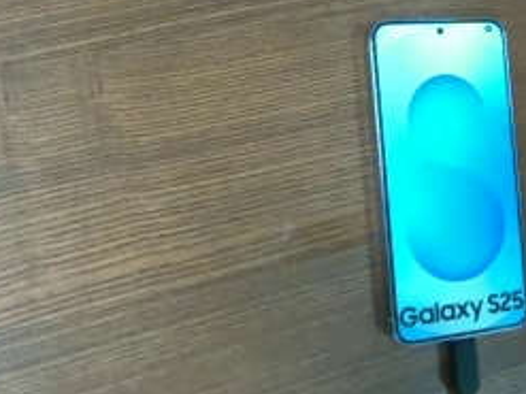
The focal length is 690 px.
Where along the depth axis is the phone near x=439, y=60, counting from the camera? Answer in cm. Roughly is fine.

32 cm

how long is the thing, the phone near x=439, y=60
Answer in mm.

145 mm

